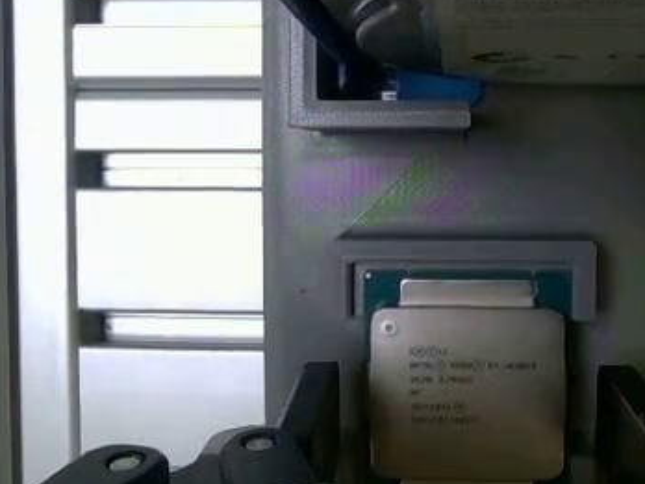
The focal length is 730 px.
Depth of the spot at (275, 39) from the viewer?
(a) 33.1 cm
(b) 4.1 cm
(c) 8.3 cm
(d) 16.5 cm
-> d
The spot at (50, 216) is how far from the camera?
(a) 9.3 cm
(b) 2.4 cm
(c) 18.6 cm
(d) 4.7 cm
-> c
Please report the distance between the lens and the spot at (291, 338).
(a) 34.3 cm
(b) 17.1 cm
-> b
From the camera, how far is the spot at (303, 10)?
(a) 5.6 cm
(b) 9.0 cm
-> b
